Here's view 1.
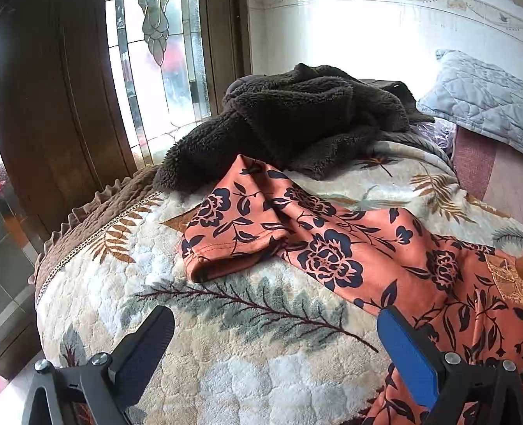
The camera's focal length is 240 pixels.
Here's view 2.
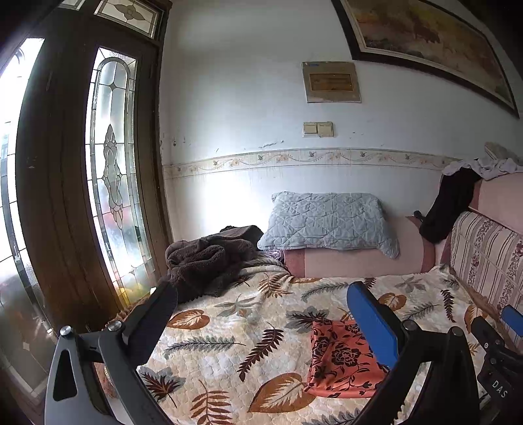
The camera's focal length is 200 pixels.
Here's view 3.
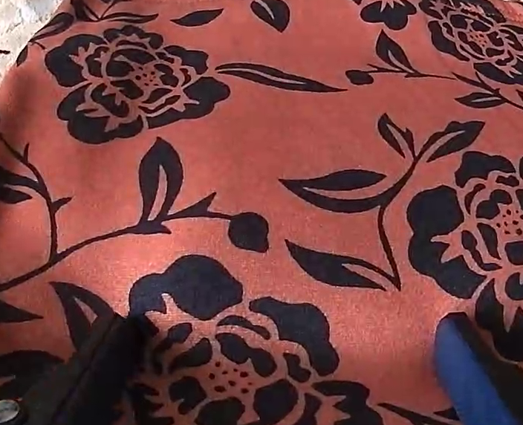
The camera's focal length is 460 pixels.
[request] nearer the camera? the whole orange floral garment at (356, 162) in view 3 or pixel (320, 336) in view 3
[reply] Pixel (320, 336) in view 3.
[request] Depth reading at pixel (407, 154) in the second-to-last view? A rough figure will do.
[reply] Around 90 centimetres.
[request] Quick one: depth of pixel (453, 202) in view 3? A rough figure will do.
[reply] About 13 centimetres from the camera.
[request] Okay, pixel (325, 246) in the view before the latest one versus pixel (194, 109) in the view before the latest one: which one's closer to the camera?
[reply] Closer: pixel (325, 246) in the view before the latest one
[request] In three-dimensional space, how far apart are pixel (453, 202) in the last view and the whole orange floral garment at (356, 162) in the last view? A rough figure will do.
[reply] Close to 3 centimetres.
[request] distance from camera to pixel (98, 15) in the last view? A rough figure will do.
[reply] The camera is 19 centimetres from pixel (98, 15) in the last view.
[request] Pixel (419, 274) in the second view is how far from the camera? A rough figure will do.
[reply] 73 centimetres, roughly.
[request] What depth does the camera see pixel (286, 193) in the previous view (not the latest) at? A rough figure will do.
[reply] It's roughly 111 centimetres from the lens.
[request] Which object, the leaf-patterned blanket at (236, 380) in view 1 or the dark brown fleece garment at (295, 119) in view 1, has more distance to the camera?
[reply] The farther one is the dark brown fleece garment.
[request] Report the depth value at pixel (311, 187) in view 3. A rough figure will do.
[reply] Somewhere near 14 centimetres.
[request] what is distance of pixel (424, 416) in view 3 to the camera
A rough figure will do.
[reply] Estimated at 10 centimetres.
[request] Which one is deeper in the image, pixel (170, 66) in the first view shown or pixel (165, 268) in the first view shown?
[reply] The more distant is pixel (170, 66) in the first view shown.
